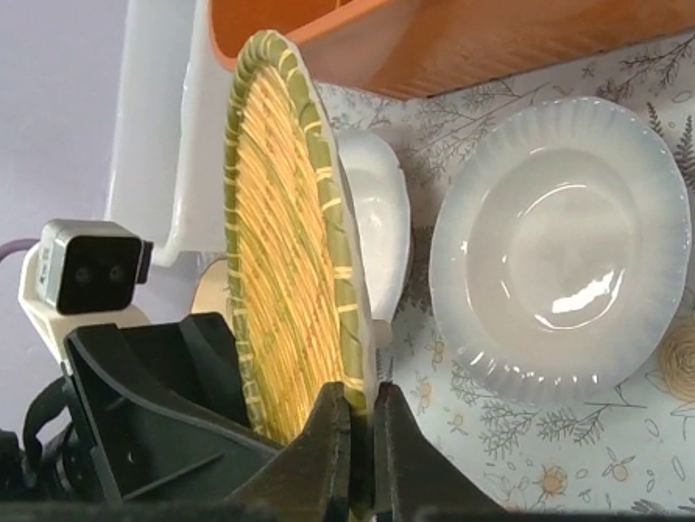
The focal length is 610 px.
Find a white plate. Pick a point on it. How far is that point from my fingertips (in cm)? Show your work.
Where the fingertips would meet: pixel (367, 395), depth ≈ 14.9 cm
White plate: pixel (561, 246), depth ≈ 37.8 cm
Forward = object depth - fingertip depth = 37.8 - 14.9 = 22.9 cm
Right of the fingertips ≈ 11.8 cm
Down from the fingertips ≈ -6.2 cm
Distance = √(forward² + right² + down²) = √(22.9² + 11.8² + (-6.2)²) = 26.5 cm
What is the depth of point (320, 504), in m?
0.076
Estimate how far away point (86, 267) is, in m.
0.293
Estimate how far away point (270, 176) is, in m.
0.210
